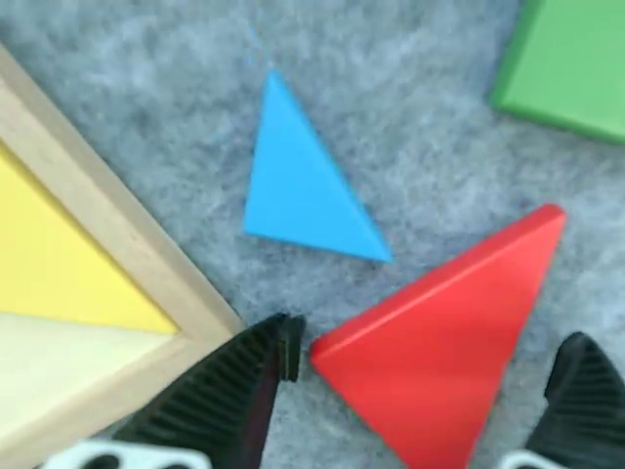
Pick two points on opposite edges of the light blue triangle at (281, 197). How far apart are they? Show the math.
Real size ≈ 2.3 cm
Edges: (244, 221), (334, 164)
Size in the image = √((334 - 244)² + (221 - 164)²) = 107 px
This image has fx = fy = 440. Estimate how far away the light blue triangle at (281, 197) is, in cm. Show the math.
Distance = focal length × real size / size in the image = 440 × 2.3 / 107 = 9.5 cm
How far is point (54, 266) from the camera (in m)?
0.10
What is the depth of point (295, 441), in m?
0.13
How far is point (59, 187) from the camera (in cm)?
9.3
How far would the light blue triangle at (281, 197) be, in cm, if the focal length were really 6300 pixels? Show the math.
Distance = focal length × real size / size in the image = 6300 × 2.3 / 107 = 135.4 cm
